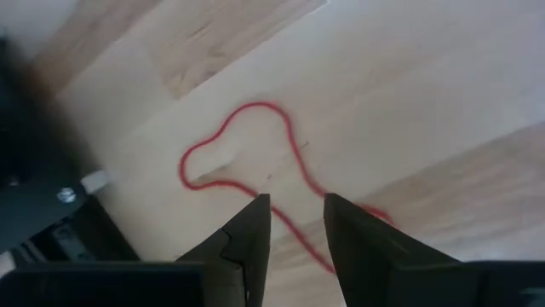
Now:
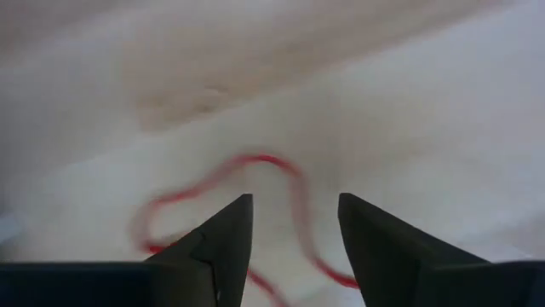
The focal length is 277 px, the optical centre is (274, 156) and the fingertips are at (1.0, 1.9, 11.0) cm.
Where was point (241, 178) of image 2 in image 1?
[245, 121]
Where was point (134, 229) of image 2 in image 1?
[179, 173]
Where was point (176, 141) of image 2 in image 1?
[195, 103]
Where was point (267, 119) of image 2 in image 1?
[256, 71]
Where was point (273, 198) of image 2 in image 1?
[270, 135]
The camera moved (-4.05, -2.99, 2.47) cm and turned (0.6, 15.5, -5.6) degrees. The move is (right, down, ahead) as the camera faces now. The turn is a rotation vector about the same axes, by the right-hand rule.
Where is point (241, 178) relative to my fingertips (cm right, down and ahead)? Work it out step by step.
Match in image 1: (245, 121)
Lens distortion: small
Without the rotation = (245, 121) rotated by (-0.6, -15.5, 5.6) degrees = (169, 115)
Disparity in x = 169 − 241 = -72 px
Pixels from centre = 169 − 274 = -105 px
Depth = (focal length × move right − pixels from centre × move ahead) ÷ disparity = (277 × (-4.05) − (-105) × 2.47) ÷ (-72) = (-1121.85 − (-259.35)) ÷ (-72) = -862.5 ÷ (-72) = 12.0 cm
Right of the camera = (x − centre x) × depth ÷ focal length = (241 − 274) × 12.0 ÷ 277 = -1.4 cm
Down from the camera = (y − centre y) × depth ÷ focal length = (178 − 156) × 12.0 ÷ 277 = 1.0 cm
From the fingertips = (right, down, depth) − fingertips = (-1.4, 1.0, 12.0) − (1.0, 1.9, 11.0) = (-2.4, -0.9, 1.0) cm
Would the fingertips close on that exact spot? maybe
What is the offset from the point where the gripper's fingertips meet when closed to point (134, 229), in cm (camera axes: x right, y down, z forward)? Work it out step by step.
Match in image 1: (179, 173)
Lens distortion: small
Without the rotation = (179, 173) rotated by (-0.6, -15.5, 5.6) degrees = (83, 164)
Disparity in y = 164 − 229 = -65 px
Pixels from centre = 164 − 156 = 8 px
Depth = (focal length × move down − pixels from centre × move ahead) ÷ disparity = (277 × (-2.99) − 8 × 2.47) ÷ (-65) = (-828.23 − 19.76) ÷ (-65) = -847.99 ÷ (-65) = 13.0 cm
Right of the camera = (x − centre x) × depth ÷ focal length = (134 − 274) × 13.0 ÷ 277 = -6.6 cm
Down from the camera = (y − centre y) × depth ÷ focal length = (229 − 156) × 13.0 ÷ 277 = 3.4 cm
From the fingertips = (right, down, depth) − fingertips = (-6.6, 3.4, 13.0) − (1.0, 1.9, 11.0) = (-7.6, 1.5, 2.0) cm
Would the fingertips close on that exact spot? no
